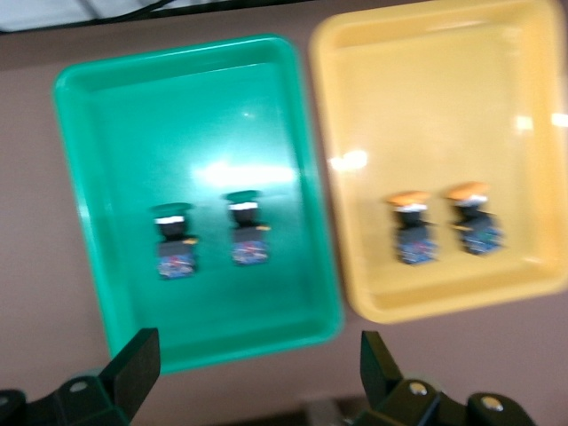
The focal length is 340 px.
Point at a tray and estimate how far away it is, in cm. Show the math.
Location: (192, 124)
Edge pixels: (170, 50), (228, 360)
Size in pixels = sqrt((228 - 170)^2 + (360 - 50)^2) = 315 px
True size: about 33.2 cm
Distance from the camera = focal length * true size / size in pixels = 340 * 33.2 / 315 = 35.8 cm
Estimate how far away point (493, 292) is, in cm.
38.9
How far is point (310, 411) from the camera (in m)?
0.39
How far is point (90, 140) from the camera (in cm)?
37.0
